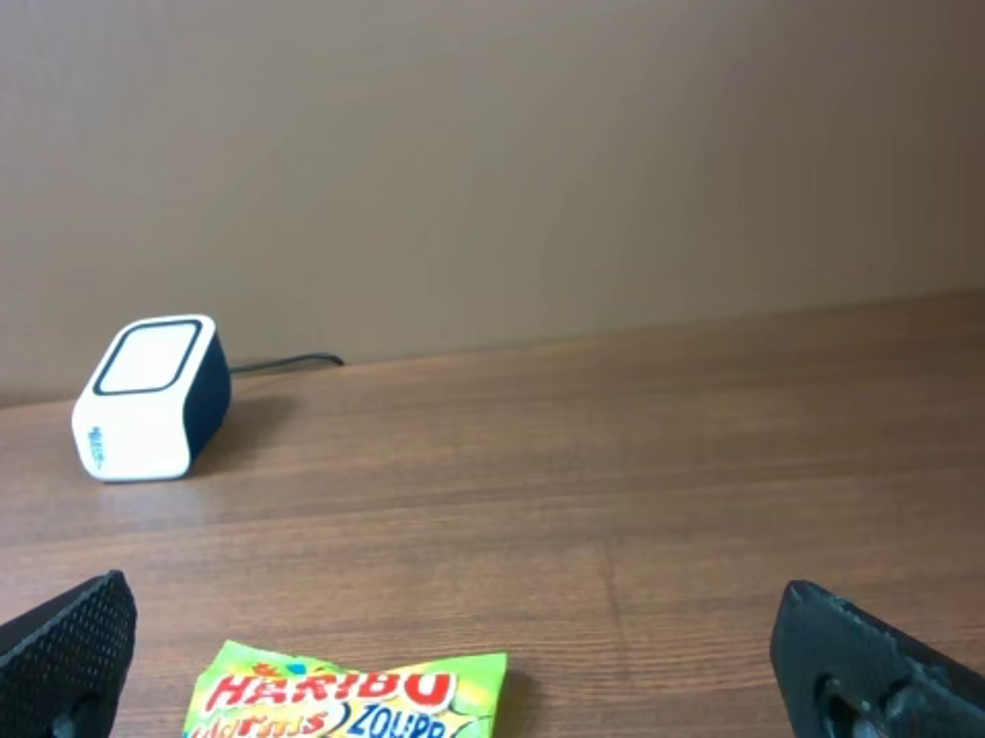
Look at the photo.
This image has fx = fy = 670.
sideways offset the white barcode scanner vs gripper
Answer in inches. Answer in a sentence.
The lateral move that lines the hand up with the white barcode scanner is 8.6 inches to the left.
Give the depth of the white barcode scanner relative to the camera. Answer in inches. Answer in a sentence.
The z-distance from the camera to the white barcode scanner is 19.0 inches.
